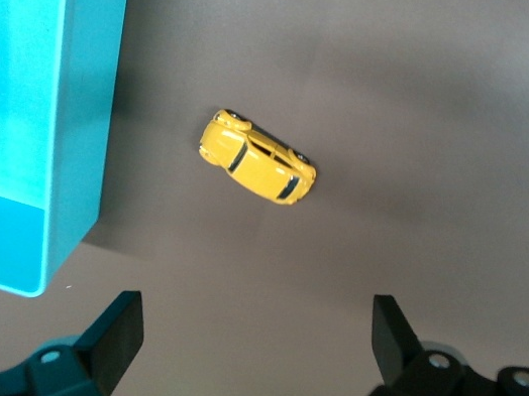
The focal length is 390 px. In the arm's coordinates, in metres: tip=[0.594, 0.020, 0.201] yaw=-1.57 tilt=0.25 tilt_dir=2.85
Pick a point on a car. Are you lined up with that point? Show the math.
Car: at (257, 170)
Spot straight below the gripper: (285, 175)
Gap right in the picture ≈ -0.022 m
Gap up in the picture ≈ 0.004 m
Picture right, in the arm's axes = (cos(yaw), sin(yaw)) = (cos(-1.57), sin(-1.57)) = (0.001, -1.000)
Picture up, in the arm's axes = (-sin(yaw), cos(yaw)) = (1.000, 0.001)
Move = gap right × picture right + gap up × picture up = -0.022 × (0.001, -1.000) + 0.004 × (1.000, 0.001) = (0.004, 0.022) m
New position = tip + move = (0.594, 0.020) + (0.004, 0.022) = (0.598, 0.042) m
Length of the move = √(0.004² + 0.022²) = 0.022 m
Lined up (within 0.02 m)? 0.022 ≥ 0.02, so no
